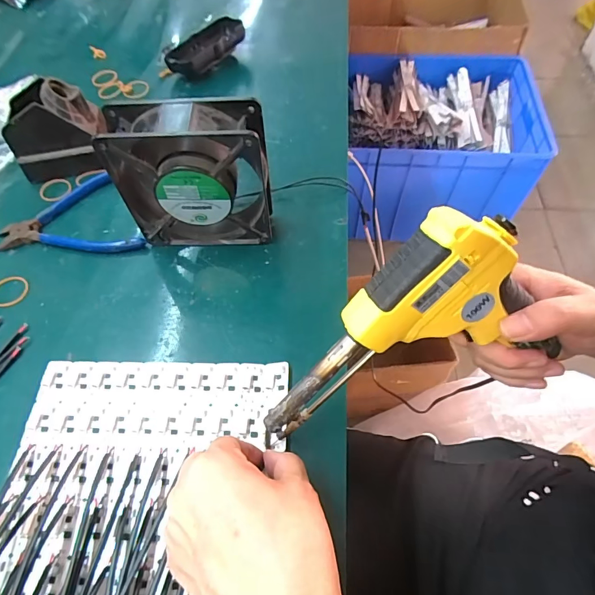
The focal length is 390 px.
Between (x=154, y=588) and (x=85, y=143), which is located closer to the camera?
(x=154, y=588)

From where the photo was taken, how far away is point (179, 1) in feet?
2.419

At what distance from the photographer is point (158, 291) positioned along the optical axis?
0.352 meters

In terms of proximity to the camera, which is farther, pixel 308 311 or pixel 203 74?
pixel 203 74

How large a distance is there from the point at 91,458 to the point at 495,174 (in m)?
1.268

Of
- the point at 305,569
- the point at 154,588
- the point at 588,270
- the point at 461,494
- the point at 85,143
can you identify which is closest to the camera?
the point at 305,569

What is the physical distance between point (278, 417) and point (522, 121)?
1491 mm

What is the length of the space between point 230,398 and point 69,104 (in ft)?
1.126

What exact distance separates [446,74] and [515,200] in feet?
1.829

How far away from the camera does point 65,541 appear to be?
0.235 m

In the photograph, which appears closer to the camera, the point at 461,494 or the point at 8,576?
the point at 8,576

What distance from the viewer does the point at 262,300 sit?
13.56 inches

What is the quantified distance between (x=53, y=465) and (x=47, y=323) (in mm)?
127

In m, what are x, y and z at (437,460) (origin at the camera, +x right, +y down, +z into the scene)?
(0.150, 0.176, 0.410)

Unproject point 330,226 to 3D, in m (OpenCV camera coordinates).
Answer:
(0.031, -0.066, 0.392)

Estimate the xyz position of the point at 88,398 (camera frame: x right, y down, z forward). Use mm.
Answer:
(-161, 79, 292)

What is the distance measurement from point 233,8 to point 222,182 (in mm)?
496

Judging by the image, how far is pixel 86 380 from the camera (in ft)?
0.985

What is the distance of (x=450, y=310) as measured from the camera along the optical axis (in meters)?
0.217

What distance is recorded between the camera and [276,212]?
406 mm

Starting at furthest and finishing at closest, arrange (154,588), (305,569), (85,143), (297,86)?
(297,86), (85,143), (154,588), (305,569)

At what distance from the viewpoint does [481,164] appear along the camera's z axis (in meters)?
1.184

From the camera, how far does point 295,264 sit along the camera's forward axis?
1.205 feet
